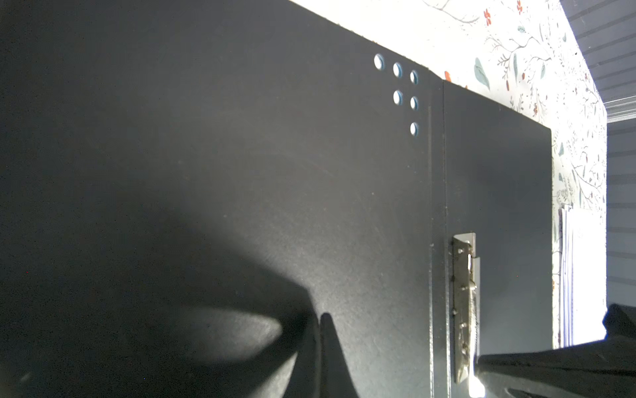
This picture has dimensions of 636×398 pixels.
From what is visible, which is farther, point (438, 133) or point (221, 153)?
point (438, 133)

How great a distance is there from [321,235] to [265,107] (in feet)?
0.183

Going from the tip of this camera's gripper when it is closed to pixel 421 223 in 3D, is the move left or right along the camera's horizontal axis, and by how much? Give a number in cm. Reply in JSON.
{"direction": "right", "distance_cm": 6.4}

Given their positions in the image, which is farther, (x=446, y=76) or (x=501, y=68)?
(x=501, y=68)

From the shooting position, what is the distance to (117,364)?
0.065 m

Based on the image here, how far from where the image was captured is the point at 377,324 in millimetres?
118

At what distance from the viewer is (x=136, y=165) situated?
0.068 metres

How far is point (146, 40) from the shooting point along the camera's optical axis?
7.0 cm

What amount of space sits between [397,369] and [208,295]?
113mm

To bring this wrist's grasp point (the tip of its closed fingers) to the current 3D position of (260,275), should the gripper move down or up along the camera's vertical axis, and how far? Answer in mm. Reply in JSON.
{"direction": "up", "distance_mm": 23}

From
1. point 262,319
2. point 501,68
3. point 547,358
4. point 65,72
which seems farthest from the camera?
point 501,68

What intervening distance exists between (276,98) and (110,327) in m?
0.089

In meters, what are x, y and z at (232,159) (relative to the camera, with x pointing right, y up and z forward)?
(-0.031, 0.014, 0.082)

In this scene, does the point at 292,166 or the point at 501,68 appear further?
the point at 501,68

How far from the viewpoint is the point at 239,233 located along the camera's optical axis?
83 mm

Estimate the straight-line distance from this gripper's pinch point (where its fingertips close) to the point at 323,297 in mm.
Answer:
12

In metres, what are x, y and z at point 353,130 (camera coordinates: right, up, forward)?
(0.018, 0.032, 0.112)

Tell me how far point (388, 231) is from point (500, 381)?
0.117 metres

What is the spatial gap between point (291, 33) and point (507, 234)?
0.768 feet

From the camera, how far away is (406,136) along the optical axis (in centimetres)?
13.3

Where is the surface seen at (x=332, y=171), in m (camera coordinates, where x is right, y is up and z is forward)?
(0.006, 0.012, 0.104)

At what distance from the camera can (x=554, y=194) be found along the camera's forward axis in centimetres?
30.4

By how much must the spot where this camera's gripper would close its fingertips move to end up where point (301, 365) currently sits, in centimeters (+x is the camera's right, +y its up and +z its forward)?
(-0.4, 0.4, -2.7)

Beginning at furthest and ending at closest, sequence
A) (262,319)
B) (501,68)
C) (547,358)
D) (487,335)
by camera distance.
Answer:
(501,68)
(487,335)
(547,358)
(262,319)

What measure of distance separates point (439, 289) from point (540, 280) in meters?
0.197

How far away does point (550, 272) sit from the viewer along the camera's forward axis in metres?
0.268

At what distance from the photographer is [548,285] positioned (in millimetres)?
264
